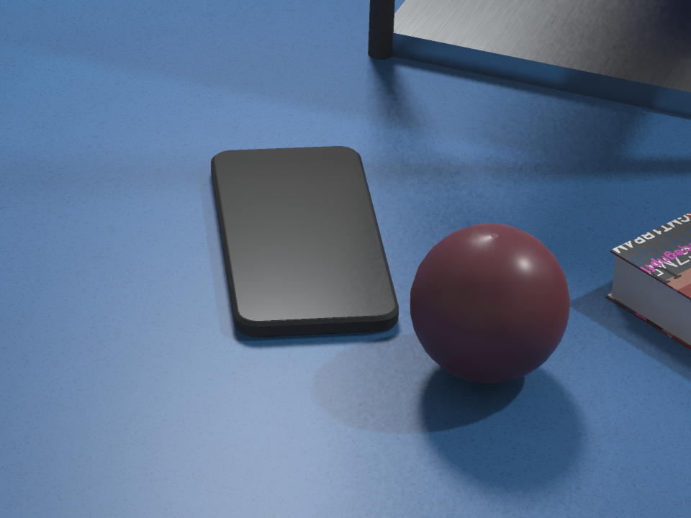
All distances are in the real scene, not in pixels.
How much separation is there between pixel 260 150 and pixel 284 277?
0.111 meters

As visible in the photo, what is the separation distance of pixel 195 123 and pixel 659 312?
0.885 ft

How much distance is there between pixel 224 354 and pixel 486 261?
12.6 centimetres

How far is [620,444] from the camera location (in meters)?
0.999

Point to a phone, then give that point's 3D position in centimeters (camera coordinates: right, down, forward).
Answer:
(301,242), at (-2.0, -0.7, 110.5)

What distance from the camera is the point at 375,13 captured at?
1.257 m

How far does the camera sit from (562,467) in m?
0.986

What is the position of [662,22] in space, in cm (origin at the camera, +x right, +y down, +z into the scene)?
(16.6, -12.4, 128.5)

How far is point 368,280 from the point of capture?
42.56 inches

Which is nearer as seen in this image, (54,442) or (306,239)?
(54,442)

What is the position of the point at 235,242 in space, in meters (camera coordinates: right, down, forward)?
(-0.050, -0.007, 1.104)

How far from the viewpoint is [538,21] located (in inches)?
50.44

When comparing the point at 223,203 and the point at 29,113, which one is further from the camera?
the point at 29,113

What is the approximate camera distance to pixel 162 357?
104.2 cm

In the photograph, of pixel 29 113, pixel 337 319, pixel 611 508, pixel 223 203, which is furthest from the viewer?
pixel 29 113

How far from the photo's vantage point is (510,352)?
997 millimetres

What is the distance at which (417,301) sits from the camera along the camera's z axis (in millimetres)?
1010

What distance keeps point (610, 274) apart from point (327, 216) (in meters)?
0.132
